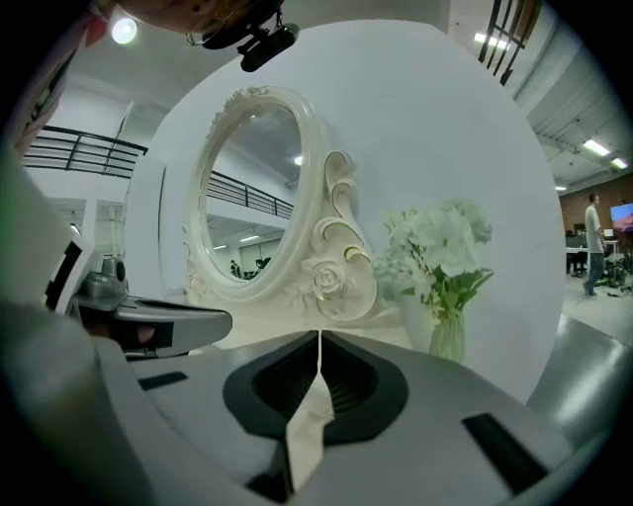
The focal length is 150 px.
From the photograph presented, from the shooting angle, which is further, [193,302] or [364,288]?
[193,302]

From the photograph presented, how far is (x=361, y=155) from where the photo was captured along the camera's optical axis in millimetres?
245

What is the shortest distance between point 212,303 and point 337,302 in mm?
411

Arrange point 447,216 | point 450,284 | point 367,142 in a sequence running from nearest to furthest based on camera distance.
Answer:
point 447,216, point 450,284, point 367,142

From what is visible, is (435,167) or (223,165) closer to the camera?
(435,167)

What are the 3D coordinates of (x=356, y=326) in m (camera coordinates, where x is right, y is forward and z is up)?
(0.062, 0.241, -0.124)

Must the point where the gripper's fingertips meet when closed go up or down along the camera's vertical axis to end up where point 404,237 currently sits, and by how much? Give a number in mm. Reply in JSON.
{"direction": "up", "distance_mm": 71}

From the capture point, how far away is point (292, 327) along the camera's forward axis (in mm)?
287

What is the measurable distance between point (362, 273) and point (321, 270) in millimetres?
66

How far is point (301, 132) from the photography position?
26.6cm

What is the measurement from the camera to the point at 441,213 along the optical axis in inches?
4.17

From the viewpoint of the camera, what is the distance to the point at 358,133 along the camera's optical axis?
0.804 ft

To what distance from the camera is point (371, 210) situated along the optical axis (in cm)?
24.3

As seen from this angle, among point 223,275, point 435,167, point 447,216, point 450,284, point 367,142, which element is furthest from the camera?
point 223,275

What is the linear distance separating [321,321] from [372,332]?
0.09m

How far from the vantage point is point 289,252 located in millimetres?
269

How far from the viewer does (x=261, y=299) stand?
311 mm

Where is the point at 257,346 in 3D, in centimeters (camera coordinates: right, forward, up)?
(-3.7, 7.5, -5.3)

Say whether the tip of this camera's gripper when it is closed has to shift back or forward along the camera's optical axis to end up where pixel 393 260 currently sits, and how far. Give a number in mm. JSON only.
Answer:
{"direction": "forward", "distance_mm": 45}

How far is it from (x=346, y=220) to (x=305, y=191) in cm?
9.3

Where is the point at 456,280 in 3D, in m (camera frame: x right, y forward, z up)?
(0.137, 0.119, -0.025)

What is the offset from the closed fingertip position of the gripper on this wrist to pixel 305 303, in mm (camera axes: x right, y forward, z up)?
(-23, 171, -41)

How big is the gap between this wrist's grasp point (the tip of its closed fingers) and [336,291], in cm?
13.1

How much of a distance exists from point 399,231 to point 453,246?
62 mm

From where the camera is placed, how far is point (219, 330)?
0.357ft

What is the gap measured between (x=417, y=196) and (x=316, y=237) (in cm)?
19.3
